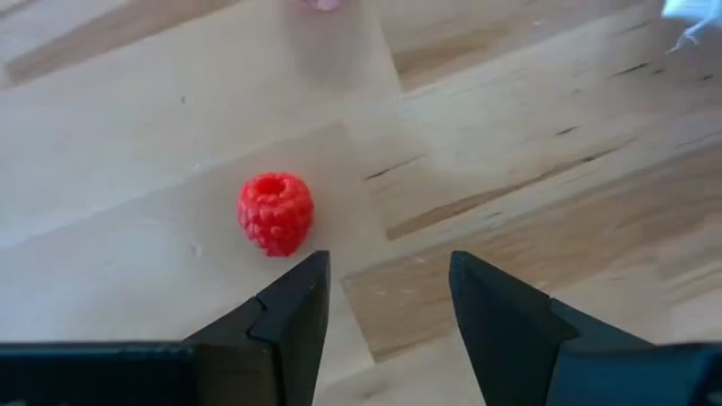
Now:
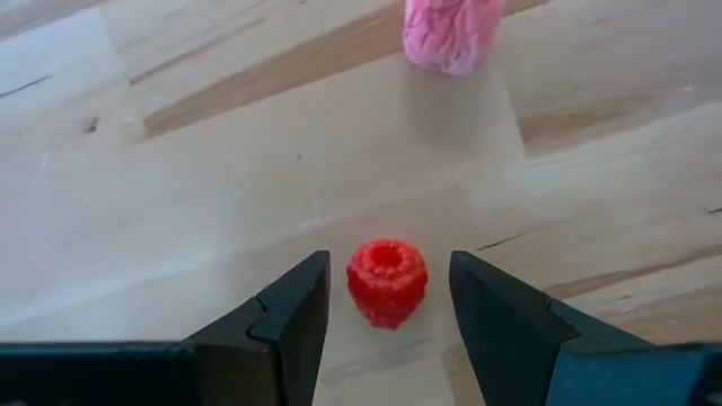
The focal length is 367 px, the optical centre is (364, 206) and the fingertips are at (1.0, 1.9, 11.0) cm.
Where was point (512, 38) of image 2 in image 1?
out of view
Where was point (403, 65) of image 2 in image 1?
[277, 3]
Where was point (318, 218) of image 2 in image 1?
[209, 159]
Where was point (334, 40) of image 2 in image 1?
out of view
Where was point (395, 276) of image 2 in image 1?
[278, 202]
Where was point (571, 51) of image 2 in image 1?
out of view
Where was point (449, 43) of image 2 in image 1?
out of view
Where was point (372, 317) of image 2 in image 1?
[263, 245]
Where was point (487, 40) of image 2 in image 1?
out of view
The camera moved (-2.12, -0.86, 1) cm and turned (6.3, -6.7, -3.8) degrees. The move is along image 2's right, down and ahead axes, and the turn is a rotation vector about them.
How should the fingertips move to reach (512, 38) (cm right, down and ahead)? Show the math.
Match in image 1: out of view, so can't triangulate
Estimated depth ≈ 10.8 cm
Right of the camera = (x - centre x) * depth / focal length = (512 - 364) * 10.8 / 367 = 4.4 cm
Down from the camera = (y - centre y) * depth / focal length = (38 - 206) * 10.8 / 367 = -4.9 cm
Offset = (right, down, depth) - fingertips = (4.4, -4.9, 10.8) - (1.0, 1.9, 11.0) = (3.4, -6.8, -0.2) cm
Is that point where the fingertips would close? no
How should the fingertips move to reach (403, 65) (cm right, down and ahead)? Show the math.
Match in image 1: (277, 3)
Lens distortion: small
With the camera's turn undone = (277, 3) rotated by (-6.3, 6.7, 3.8) degrees = (336, 52)
Disparity in x = 336 - 403 = -67 px
Pixels from centre = 336 - 364 = -28 px
Depth = (focal length * move right - pixels from centre * move ahead) / disparity = (367 * (-2.12) - (-28) * 1) / (-67) = (-778.04 - (-28)) / (-67) = -750.04 / (-67) = 11.2 cm
Right of the camera = (x - centre x) * depth / focal length = (403 - 364) * 11.2 / 367 = 1.2 cm
Down from the camera = (y - centre y) * depth / focal length = (65 - 206) * 11.2 / 367 = -4.3 cm
Offset = (right, down, depth) - fingertips = (1.2, -4.3, 11.2) - (1.0, 1.9, 11.0) = (0.2, -6.2, 0.2) cm
Is that point where the fingertips would close? no
